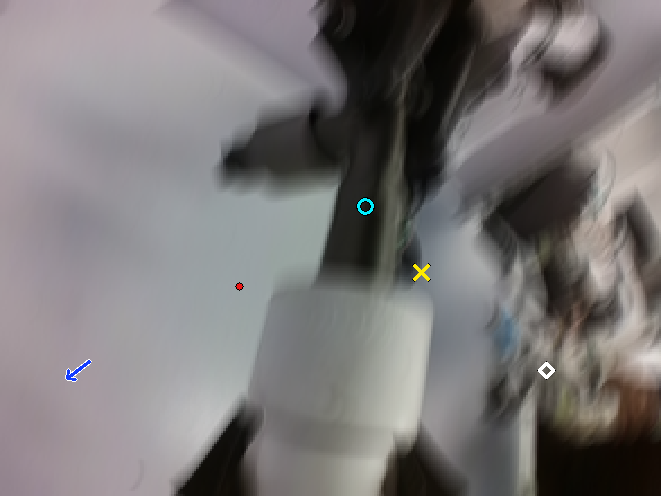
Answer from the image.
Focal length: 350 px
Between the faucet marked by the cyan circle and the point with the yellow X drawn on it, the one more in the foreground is the faucet marked by the cyan circle.
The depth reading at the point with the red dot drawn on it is 16 in.
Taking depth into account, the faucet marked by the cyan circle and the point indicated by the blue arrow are 12 in apart.
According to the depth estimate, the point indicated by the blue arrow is 9 in from the camera.
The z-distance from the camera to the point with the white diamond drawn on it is 28 in.
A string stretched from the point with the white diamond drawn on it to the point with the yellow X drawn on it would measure 19 in.
